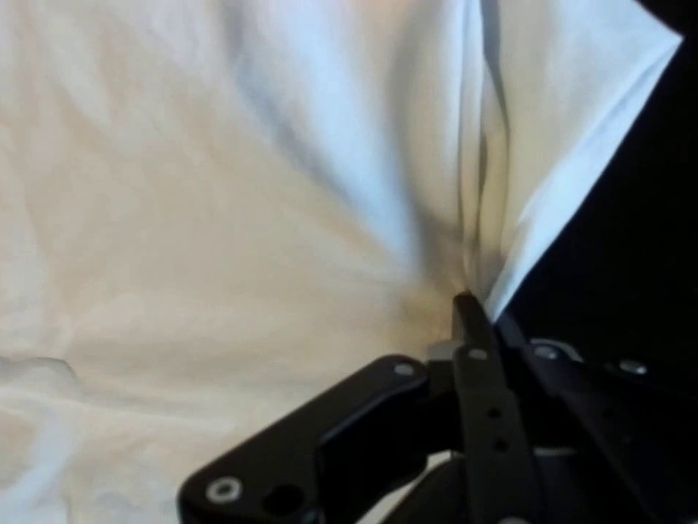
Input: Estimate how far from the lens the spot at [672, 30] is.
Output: 0.149 meters
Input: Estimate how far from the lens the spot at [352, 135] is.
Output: 0.174 meters
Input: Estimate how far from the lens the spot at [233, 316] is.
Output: 0.211 meters
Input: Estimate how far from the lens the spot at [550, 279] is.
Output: 0.179 meters
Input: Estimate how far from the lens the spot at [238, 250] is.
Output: 0.201 meters
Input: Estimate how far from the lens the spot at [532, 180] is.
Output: 0.152 meters
